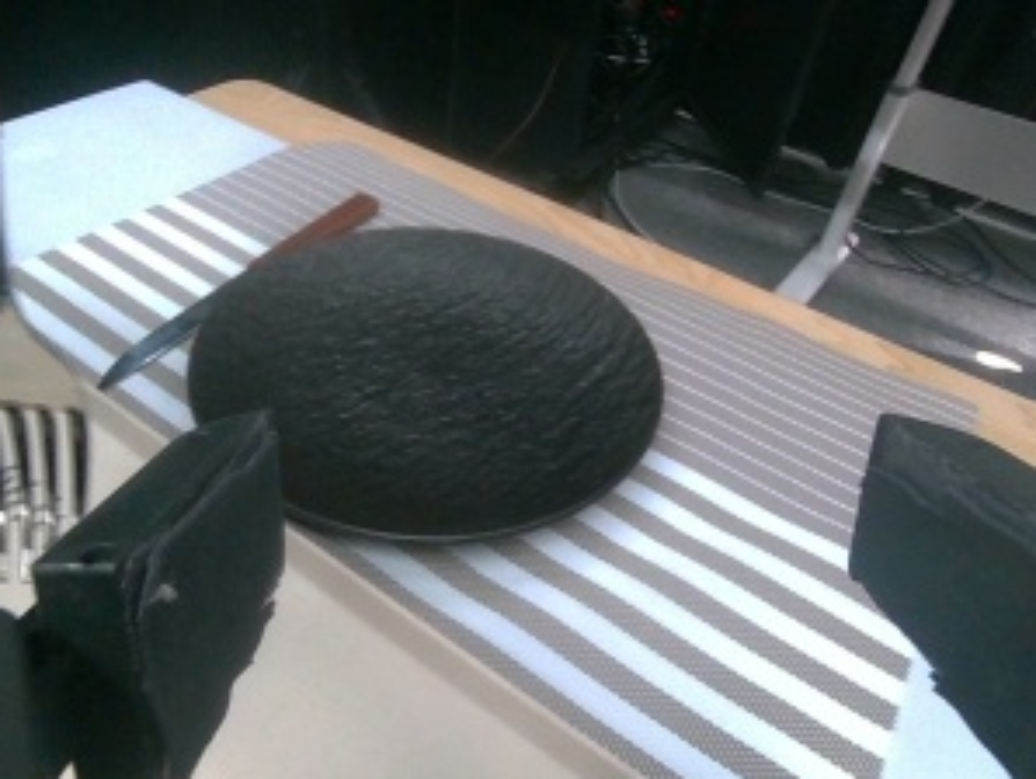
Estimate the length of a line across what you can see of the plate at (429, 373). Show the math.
Real span ≈ 20.3 cm
Opposite edges: (189, 384), (662, 384)
Span in the image = 662 - 189 = 473 px
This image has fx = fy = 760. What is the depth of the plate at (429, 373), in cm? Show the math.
Distance from the camera = focal length * real span / span in the image = 760 * 20.3 / 473 = 32.6 cm
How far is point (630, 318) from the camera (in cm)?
37.0
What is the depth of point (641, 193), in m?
1.86
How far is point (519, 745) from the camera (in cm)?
23.8
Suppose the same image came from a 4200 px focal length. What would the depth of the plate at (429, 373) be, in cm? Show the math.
Distance from the camera = focal length * real span / span in the image = 4200 * 20.3 / 473 = 180.3 cm
